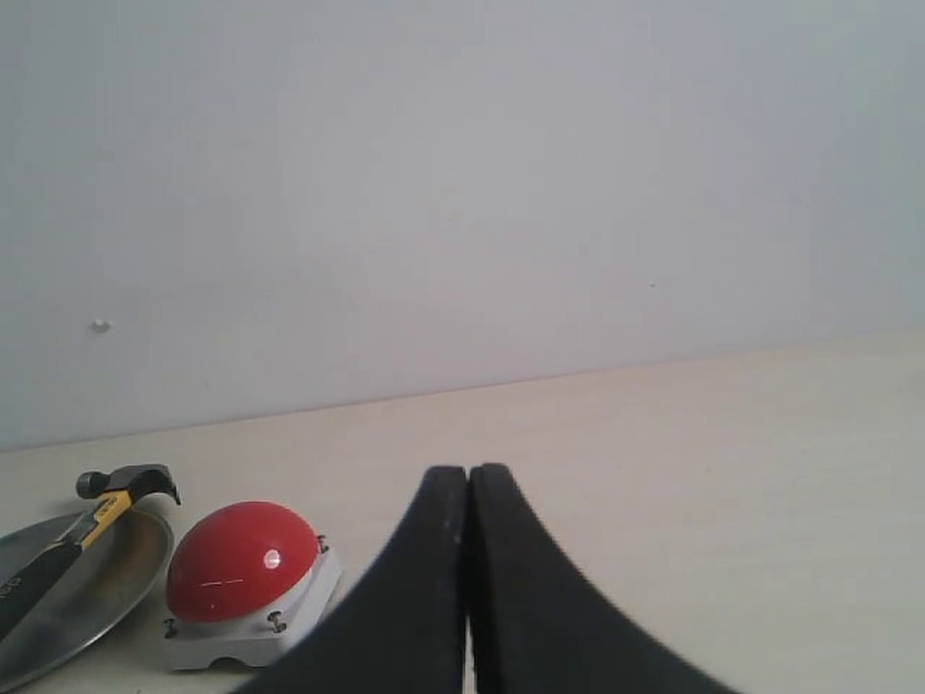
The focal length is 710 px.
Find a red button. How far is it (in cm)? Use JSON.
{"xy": [239, 561], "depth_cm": 42.6}
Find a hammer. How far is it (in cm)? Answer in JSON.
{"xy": [109, 492], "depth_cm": 61.3}
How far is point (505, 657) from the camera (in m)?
0.07
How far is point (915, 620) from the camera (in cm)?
37.5
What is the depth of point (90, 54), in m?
0.64
